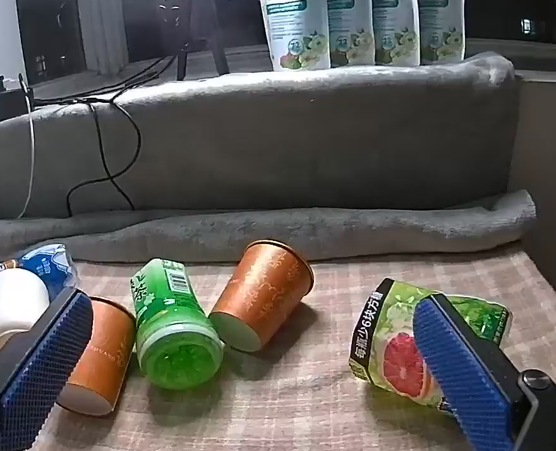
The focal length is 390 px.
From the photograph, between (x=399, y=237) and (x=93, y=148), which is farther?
(x=93, y=148)

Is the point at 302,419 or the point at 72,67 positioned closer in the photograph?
the point at 302,419

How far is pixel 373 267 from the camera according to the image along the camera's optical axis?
41.5 centimetres

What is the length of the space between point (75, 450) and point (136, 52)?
1.21 m

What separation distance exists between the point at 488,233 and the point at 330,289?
187 millimetres

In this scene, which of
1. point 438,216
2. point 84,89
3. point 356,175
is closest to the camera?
point 438,216

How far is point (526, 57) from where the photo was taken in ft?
3.30

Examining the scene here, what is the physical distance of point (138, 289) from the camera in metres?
0.33

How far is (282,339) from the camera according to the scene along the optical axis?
33.6cm

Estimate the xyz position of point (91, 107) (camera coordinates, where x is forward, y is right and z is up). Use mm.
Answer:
(425, -230, 143)

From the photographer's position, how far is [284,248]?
34.5 cm

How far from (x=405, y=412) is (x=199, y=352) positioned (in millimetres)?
158

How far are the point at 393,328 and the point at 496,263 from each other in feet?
0.73

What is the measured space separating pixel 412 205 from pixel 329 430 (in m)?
0.30

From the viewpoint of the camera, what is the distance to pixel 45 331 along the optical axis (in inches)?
3.22

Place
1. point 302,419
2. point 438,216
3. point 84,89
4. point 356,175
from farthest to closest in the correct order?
point 84,89 > point 356,175 > point 438,216 > point 302,419

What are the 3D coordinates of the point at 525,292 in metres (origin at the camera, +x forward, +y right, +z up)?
(0.330, 0.248, -0.074)

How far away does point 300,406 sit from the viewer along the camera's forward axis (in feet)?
0.88

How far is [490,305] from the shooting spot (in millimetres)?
220

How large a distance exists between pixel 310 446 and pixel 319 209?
26.4 cm

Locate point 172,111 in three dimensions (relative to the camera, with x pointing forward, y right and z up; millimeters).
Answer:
(418, -120, 129)

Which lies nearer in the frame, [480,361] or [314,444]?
[480,361]

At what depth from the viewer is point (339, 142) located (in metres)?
0.42
